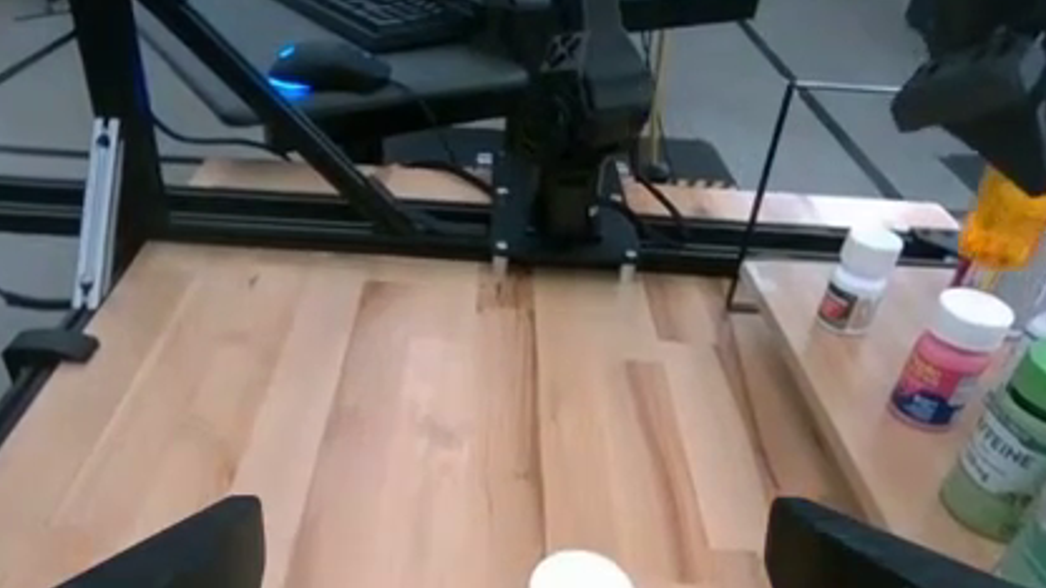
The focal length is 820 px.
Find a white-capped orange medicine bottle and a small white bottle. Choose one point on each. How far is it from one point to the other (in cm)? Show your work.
White-capped orange medicine bottle: at (582, 586), depth ≈ 35.4 cm
Small white bottle: at (871, 252), depth ≈ 53.1 cm
Difference across the image ≈ 27.9 cm
Depth difference = 53.1 − 35.4 = 17.7 cm
Straight-line distance = √(difference across the image² + depth difference²) = √(27.9² + 17.7²) = 33.0 cm
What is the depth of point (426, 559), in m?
0.448
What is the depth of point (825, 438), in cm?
53.9
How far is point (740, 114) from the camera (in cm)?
340.6
